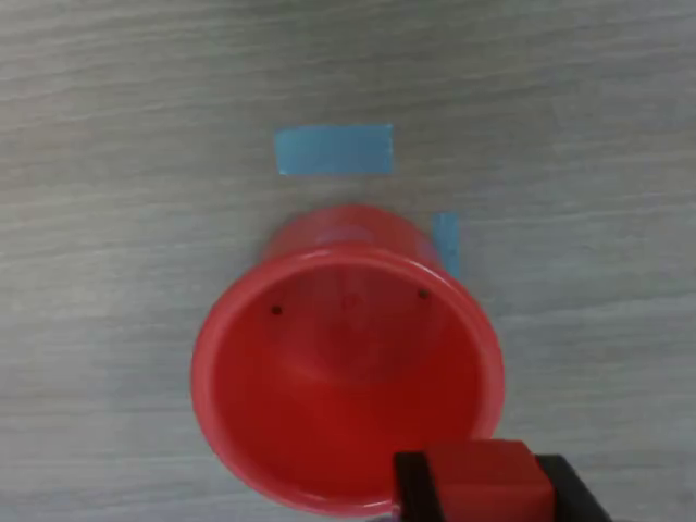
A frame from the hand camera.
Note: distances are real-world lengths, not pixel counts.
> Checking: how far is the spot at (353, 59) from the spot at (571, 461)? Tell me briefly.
That's roughly 7.8 in.
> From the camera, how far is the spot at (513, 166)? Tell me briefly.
Approximately 9.8 in.
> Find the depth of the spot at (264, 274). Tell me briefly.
Roughly 7.4 in.
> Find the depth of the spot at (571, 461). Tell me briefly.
Approximately 11.8 in.
